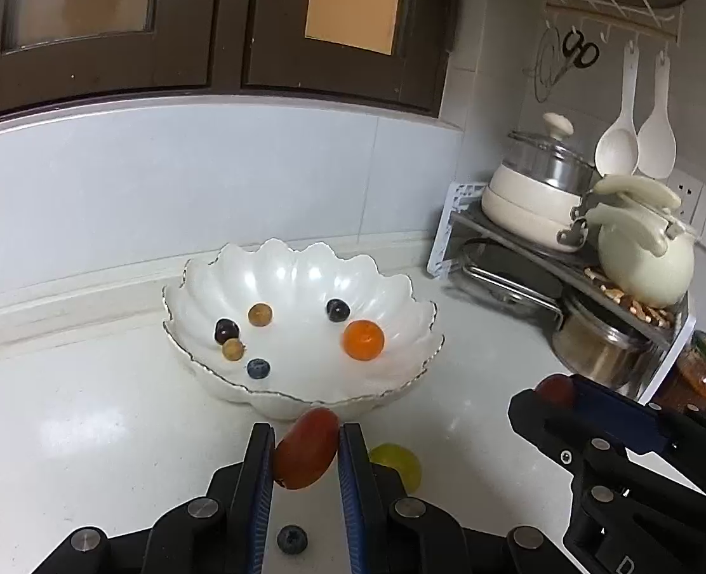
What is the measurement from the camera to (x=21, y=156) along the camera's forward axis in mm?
277

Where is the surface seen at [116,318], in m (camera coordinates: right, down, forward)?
(-0.287, 0.032, 0.413)

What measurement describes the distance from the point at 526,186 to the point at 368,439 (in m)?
0.397

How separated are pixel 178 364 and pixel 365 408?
203mm

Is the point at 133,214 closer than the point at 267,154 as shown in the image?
Yes

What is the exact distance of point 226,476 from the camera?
89 millimetres

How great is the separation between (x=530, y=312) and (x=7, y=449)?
747 mm

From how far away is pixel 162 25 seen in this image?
1.152ft

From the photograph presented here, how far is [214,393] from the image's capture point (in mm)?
348

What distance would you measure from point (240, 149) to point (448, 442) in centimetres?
39.3

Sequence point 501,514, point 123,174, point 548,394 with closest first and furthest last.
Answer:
point 548,394
point 501,514
point 123,174

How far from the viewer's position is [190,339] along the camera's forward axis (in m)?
0.361

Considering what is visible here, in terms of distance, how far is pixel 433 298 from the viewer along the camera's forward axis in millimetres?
599

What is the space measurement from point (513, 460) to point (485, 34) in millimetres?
631

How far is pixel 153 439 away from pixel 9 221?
29.0 centimetres

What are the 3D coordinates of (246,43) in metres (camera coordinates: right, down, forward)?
(-0.125, -0.322, 0.425)

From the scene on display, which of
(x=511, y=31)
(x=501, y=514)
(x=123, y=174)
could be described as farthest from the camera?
(x=511, y=31)

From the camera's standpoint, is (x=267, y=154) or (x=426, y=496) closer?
(x=426, y=496)

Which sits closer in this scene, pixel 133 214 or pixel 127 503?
pixel 127 503

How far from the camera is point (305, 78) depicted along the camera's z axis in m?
0.492

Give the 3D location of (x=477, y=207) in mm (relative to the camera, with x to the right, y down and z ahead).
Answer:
(200, -130, 598)

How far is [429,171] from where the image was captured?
0.618 meters

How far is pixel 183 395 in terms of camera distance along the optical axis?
336 millimetres
